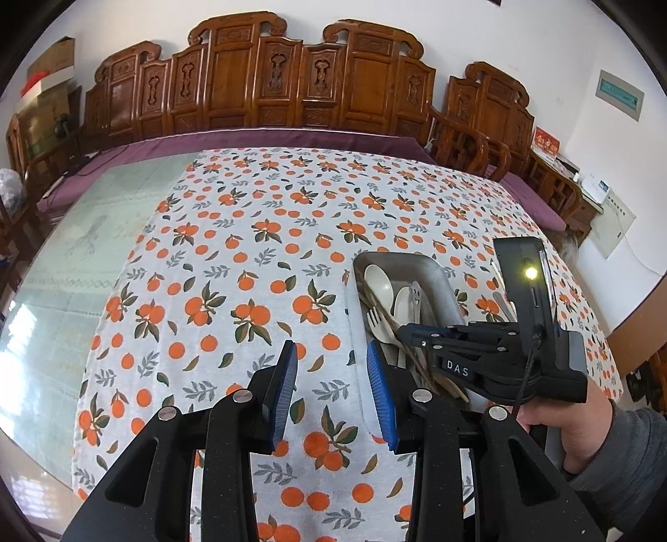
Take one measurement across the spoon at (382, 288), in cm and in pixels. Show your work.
True size ≈ 5.6 cm
Edges: (367, 266), (392, 302)
Apparent size = √((392 − 367)² + (302 − 266)²) = 44 px
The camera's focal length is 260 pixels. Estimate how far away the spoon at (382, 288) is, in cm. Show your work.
Depth = focal length × true size / apparent size = 260 × 5.6 / 44 = 33.1 cm
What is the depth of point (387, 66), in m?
0.939
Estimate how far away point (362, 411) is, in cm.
23.8
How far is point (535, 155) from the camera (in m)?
1.125
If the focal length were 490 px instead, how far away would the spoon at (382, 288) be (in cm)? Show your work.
Depth = focal length × true size / apparent size = 490 × 5.6 / 44 = 62.4 cm
